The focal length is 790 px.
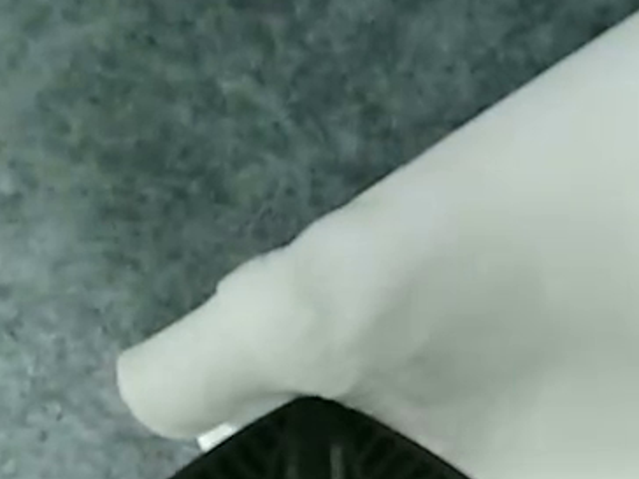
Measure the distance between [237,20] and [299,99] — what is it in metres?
0.011

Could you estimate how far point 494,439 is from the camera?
4.57 inches

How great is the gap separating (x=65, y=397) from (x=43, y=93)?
0.042 meters

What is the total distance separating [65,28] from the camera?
93 millimetres

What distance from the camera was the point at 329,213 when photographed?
102 mm

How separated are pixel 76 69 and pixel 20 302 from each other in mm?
32

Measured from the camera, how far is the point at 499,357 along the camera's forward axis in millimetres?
111

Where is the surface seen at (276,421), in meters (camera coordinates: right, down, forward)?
(-0.006, 0.025, 0.110)

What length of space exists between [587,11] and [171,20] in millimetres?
48

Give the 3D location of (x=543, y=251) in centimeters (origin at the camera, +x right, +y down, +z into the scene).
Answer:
(3.0, 0.2, 10.5)

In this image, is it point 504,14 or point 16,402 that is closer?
point 504,14

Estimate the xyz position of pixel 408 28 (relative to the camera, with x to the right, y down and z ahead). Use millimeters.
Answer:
(10, -24, 92)

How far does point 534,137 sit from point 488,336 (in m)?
0.028

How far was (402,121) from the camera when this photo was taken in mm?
97

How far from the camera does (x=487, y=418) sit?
0.377ft

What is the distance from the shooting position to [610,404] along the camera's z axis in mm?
113

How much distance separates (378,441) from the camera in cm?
11.0

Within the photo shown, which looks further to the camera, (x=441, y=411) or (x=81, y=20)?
(x=441, y=411)

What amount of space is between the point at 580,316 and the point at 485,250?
18mm

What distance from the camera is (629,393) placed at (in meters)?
0.113
